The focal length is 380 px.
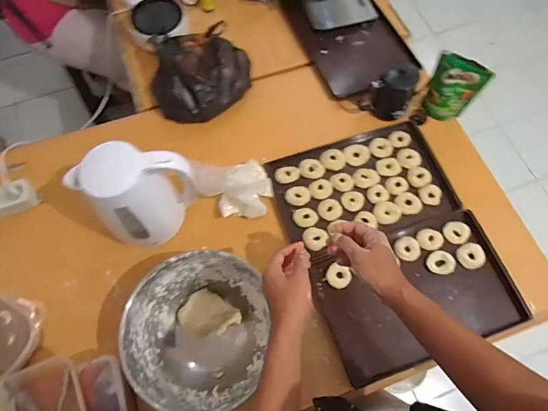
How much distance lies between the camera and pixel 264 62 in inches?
36.85

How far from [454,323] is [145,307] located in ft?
1.656

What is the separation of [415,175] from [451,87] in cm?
20.7

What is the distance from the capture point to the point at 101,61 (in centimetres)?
131.1

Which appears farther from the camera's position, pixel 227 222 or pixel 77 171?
pixel 227 222

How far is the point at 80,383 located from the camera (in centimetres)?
59.8

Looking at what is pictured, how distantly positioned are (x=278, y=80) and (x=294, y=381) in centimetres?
70.0

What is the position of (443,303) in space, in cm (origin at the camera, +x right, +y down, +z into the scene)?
(33.3, 19.2, 75.0)

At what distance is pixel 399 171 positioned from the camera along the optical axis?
84.7 cm

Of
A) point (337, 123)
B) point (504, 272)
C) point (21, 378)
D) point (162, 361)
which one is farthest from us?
point (337, 123)

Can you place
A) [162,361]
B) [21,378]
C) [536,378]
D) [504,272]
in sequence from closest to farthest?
[536,378] → [21,378] → [162,361] → [504,272]

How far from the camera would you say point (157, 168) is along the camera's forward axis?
0.635 metres

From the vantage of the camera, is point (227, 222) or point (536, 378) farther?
point (227, 222)

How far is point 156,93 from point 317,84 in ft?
1.226

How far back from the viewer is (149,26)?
0.934 meters

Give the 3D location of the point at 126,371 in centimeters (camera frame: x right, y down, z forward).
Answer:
(-23.8, 26.7, 61.4)

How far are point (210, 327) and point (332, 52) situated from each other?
2.422 feet

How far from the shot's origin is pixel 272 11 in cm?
100.5

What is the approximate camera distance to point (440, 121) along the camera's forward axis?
2.963ft

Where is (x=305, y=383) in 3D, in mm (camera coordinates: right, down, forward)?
(54, 312, 671)

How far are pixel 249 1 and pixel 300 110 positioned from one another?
37.0cm

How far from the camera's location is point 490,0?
1.998 meters

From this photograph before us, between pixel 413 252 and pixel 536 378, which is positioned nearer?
pixel 536 378
